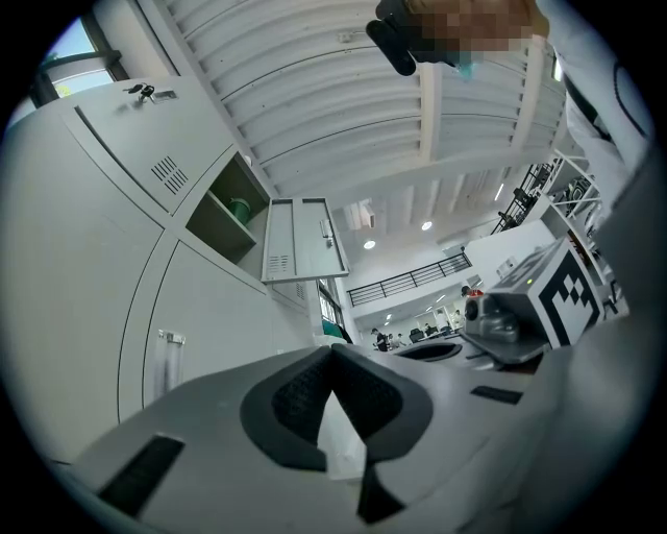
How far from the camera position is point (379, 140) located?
4.482ft

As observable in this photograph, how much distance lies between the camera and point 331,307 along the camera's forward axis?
4546 mm

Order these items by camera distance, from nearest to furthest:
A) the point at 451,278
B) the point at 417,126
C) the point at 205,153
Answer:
the point at 205,153, the point at 417,126, the point at 451,278

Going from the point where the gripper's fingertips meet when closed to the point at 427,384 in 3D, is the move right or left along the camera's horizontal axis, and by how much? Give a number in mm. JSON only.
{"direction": "right", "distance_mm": 28}

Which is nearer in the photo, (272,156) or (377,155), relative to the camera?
(272,156)

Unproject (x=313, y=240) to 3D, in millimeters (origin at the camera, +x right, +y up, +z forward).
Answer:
(-65, 81, 541)

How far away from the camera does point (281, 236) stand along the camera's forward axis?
0.545m

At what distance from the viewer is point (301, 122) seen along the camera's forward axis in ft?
3.714

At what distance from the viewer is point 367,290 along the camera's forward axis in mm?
6698

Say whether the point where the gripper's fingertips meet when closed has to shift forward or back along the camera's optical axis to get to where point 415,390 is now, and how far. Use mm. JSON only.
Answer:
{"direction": "back", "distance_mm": 66}

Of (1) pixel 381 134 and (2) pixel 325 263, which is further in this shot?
(1) pixel 381 134

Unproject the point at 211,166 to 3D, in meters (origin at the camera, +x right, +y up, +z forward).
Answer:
(-0.306, 0.247, 0.303)

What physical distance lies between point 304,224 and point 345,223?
206.76 inches

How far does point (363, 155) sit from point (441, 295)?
7119mm

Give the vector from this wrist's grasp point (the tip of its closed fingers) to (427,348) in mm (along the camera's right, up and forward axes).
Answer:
(78, -23, 8)

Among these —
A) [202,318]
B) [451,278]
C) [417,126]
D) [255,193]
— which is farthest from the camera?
[451,278]

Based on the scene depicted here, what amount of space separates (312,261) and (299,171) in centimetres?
145.9

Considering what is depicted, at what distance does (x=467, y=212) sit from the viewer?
5.530 metres

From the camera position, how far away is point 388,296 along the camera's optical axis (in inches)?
253.11

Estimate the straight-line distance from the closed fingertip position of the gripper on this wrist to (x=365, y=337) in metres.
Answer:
7.048

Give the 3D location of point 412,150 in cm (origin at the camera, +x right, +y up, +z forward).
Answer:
(93.5, 131.9, 148.8)

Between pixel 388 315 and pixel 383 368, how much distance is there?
288.03 inches

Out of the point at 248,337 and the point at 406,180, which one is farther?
the point at 406,180

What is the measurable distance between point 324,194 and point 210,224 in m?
1.381

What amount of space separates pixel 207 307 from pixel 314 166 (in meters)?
1.699

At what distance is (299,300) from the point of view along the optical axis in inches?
24.77

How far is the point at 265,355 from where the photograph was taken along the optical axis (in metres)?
0.325
